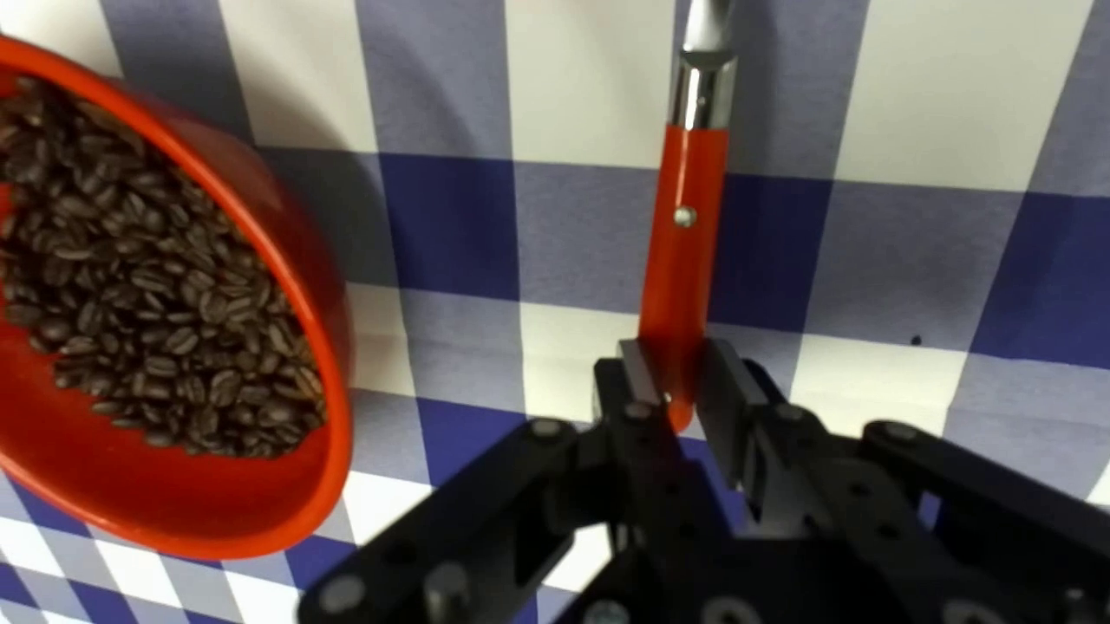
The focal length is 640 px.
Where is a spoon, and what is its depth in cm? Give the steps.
Location: (689, 200)
Edge pixels: (654, 210), (719, 218)
Span in pixels = sqrt((719 - 654)**2 + (218 - 210)**2) = 65 px
Real span ~ 1.6 cm
Distance from the camera = focal length * real span / span in pixels = 640 * 1.6 / 65 = 15.8 cm
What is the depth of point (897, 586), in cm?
7.7
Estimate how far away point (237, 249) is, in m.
0.199
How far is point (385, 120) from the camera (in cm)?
18.0
